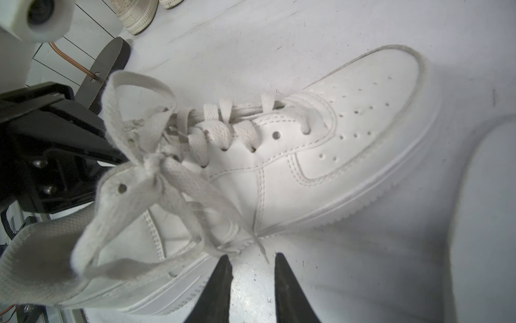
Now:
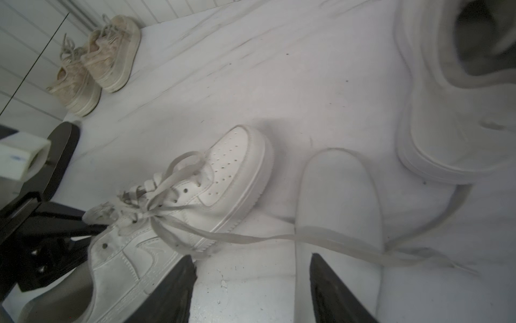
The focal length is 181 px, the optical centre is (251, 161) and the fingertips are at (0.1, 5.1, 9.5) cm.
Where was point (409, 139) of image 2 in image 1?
out of view
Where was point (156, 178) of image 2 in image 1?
[223, 104]
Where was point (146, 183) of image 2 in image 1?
[206, 106]
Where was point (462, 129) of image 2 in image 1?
out of view
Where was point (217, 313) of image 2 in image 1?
[265, 313]
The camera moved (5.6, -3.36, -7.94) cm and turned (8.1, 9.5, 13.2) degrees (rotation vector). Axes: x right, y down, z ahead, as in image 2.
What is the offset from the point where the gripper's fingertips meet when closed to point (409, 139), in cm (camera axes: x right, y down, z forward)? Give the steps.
In image 1: out of view, so can't triangulate
Depth ≈ 17.3 cm
Right of the camera ≈ 15.2 cm
Down from the camera ≈ -1.9 cm
From the fingertips = (right, down, depth) - fingertips = (15.2, -1.9, 17.3) - (0.1, 5.1, 9.5) = (15.1, -7.0, 7.8) cm
If I closed now, would that point be between the fingertips? no
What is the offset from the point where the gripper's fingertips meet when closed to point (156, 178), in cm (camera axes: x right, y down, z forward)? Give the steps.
In image 1: (223, 104)
Lens distortion: small
Corrected for the turn = (223, 104) rotated by (-8.1, -9.5, -13.2) degrees = (183, 140)
Shift in y = 140 - 178 = -38 px
Pixels from centre = 140 - 161 = -21 px
Depth = (focal length · move down - pixels from centre · move ahead) / shift = (181 · (-3.36) - (-21) · (-7.94)) / (-38) = (-608.16 - 166.74) / (-38) = -774.9 / (-38) = 20.4 cm
Right of the camera = (x - centre x) · depth / focal length = (156 - 251) · 20.4 / 181 = -10.7 cm
Down from the camera = (y - centre y) · depth / focal length = (178 - 161) · 20.4 / 181 = 1.9 cm
From the fingertips = (right, down, depth) - fingertips = (-10.7, 1.9, 20.4) - (0.1, 5.1, 9.5) = (-10.8, -3.2, 10.9) cm
If I closed now, would that point be between the fingertips? no
